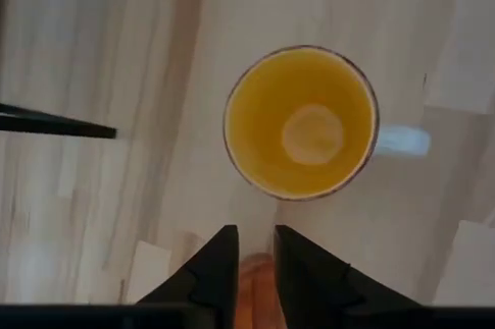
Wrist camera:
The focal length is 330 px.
1. Along the approach direction, how far must the gripper still advance to reach the tumbler @ (303, 127)?
About 130 millimeters
2. Given the wrist camera frame, should the end effector be moved up or down to point directly at the tumbler @ (303, 127)?
Up
3. Which way is the tumbler @ (303, 127), left or right of the gripper jaws?
Right
